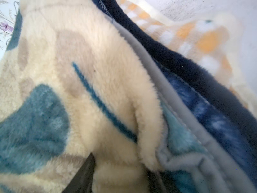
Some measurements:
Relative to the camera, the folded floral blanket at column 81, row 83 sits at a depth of 82 mm.
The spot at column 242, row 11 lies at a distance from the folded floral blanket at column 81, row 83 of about 169 mm.
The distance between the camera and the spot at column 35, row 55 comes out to 85 mm.
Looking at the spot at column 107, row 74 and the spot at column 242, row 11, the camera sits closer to the spot at column 107, row 74.
